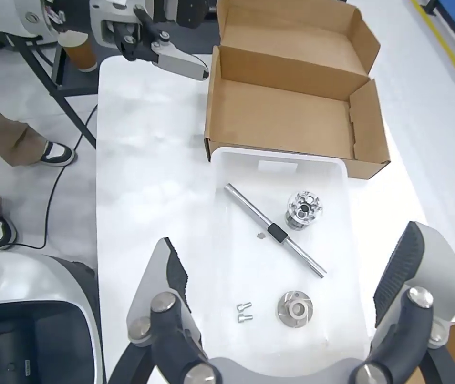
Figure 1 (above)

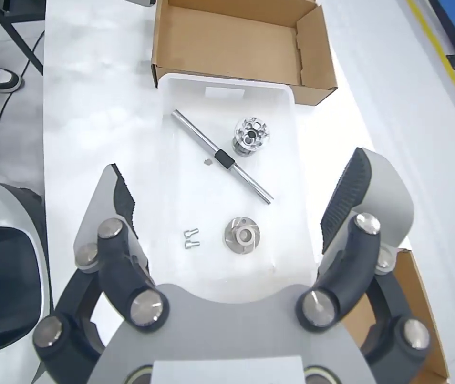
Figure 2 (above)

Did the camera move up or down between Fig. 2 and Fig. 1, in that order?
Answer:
up
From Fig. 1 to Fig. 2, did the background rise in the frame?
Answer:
yes
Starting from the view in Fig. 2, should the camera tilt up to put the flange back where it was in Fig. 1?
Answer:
yes
